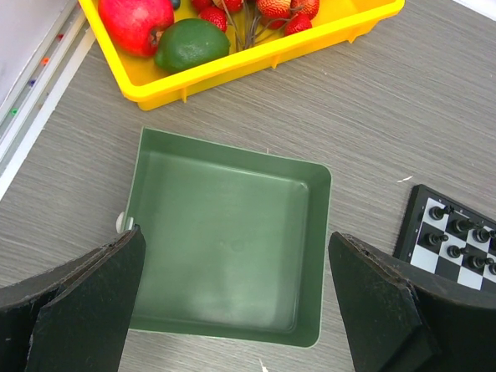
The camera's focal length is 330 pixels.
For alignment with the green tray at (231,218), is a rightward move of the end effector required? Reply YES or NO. NO
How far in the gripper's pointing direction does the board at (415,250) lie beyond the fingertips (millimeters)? 118
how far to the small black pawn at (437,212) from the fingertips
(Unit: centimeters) 34.4
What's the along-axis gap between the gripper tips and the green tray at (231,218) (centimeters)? 13.8
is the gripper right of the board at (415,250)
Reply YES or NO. NO
